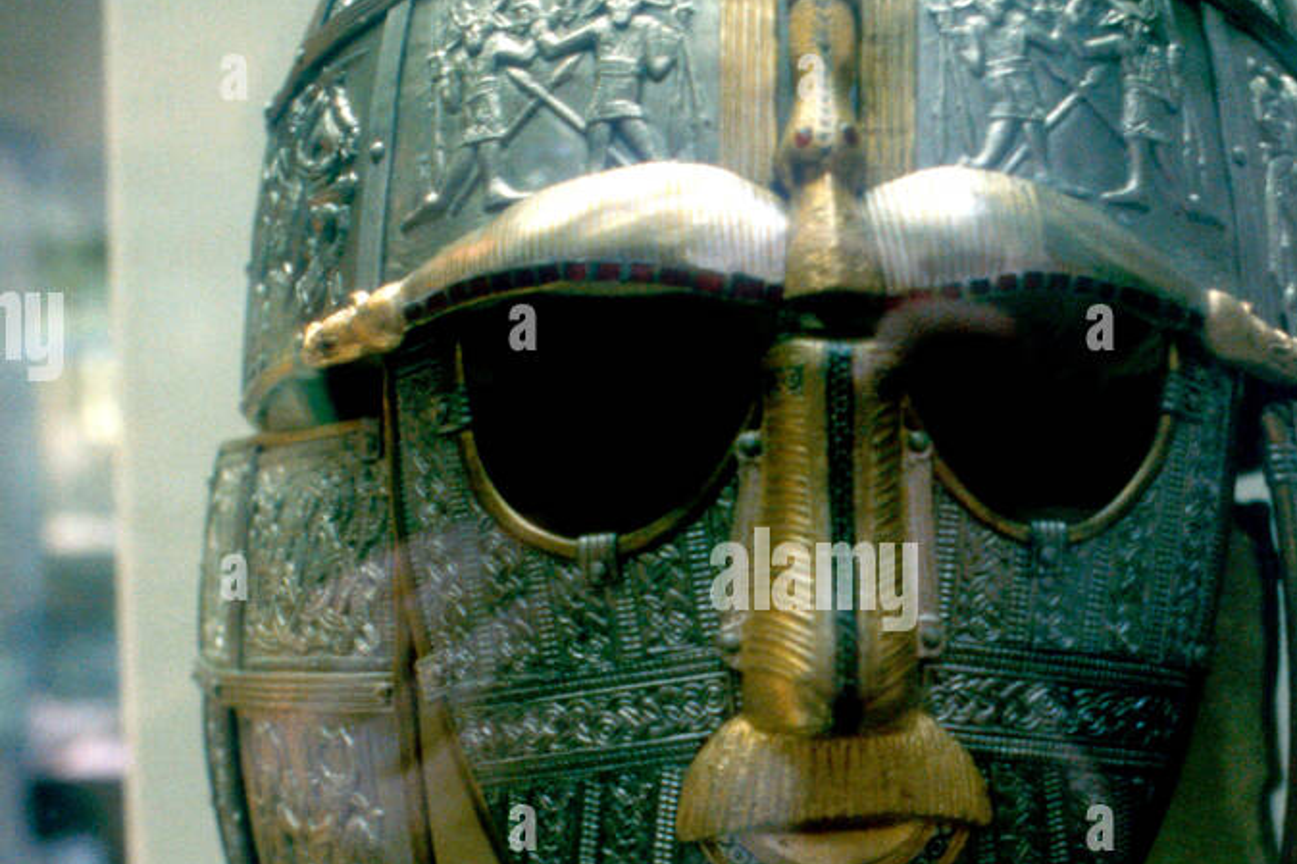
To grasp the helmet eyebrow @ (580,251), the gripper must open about 1.8 cm.
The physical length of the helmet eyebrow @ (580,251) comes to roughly 8.8 cm.
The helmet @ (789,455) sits 42.9 cm from the camera.
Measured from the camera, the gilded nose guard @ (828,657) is 42.6 cm away.
